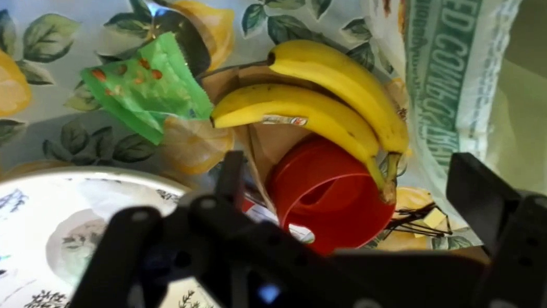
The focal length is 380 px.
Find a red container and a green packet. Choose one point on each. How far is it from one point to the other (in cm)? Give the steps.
Red container: pixel (332, 192), depth ~ 44.6 cm
Green packet: pixel (149, 88), depth ~ 32.8 cm
Gap across the image ~ 20.7 cm
Depth gap = 44.6 - 32.8 = 11.8 cm
Straight-line distance = sqrt(gap across the image**2 + depth gap**2) = sqrt(20.7**2 + 11.8**2) = 23.8 cm
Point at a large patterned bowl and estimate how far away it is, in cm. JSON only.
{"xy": [20, 240], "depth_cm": 41.0}
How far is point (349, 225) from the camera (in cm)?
44.0
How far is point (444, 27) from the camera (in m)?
0.155
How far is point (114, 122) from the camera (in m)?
0.373
